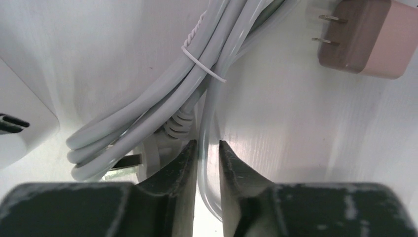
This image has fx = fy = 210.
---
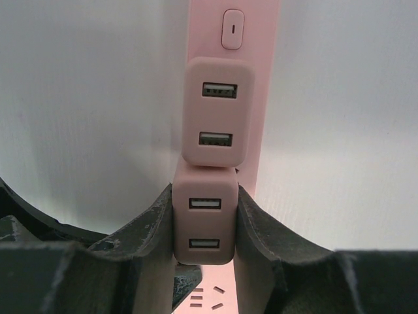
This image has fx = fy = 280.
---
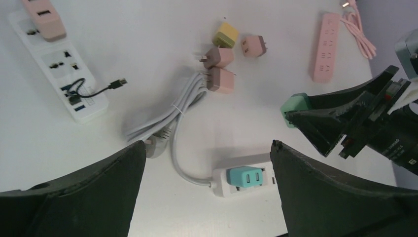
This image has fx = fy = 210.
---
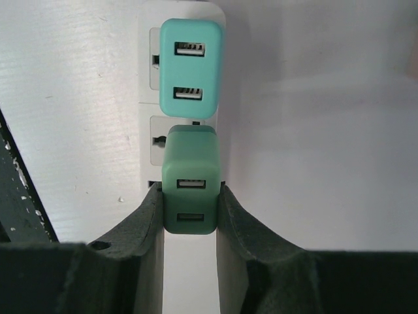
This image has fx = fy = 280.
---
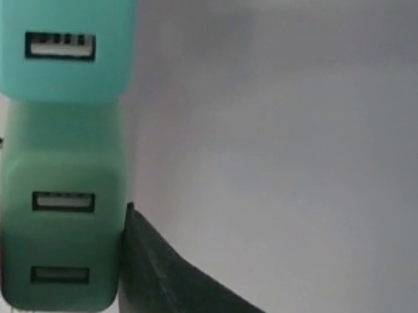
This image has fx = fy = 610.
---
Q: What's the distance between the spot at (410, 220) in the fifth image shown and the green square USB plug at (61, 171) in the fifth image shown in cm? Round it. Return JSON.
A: {"result_cm": 16}
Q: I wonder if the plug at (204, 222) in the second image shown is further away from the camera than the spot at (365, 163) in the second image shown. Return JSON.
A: {"result": false}
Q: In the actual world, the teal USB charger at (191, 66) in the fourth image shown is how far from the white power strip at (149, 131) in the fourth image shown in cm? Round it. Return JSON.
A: {"result_cm": 9}
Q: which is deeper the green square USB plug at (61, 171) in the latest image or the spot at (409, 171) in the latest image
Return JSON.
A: {"result": "spot at (409, 171) in the latest image"}
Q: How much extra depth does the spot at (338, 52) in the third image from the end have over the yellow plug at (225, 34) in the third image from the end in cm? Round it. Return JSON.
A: {"result_cm": 22}
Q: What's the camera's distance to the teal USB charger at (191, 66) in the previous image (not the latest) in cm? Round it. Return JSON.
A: {"result_cm": 13}
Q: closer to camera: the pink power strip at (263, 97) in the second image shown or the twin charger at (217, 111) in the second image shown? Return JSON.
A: {"result": "twin charger"}
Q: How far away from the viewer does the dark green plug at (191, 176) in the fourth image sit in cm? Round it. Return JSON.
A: {"result_cm": 12}
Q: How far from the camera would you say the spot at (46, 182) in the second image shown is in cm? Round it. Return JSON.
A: {"result_cm": 18}
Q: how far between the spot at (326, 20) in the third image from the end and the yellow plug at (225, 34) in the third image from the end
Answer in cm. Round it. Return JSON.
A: {"result_cm": 38}
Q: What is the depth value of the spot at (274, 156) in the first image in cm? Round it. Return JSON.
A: {"result_cm": 17}
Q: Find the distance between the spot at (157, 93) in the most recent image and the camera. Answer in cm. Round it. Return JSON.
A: {"result_cm": 19}
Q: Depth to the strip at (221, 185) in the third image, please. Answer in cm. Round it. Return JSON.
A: {"result_cm": 35}
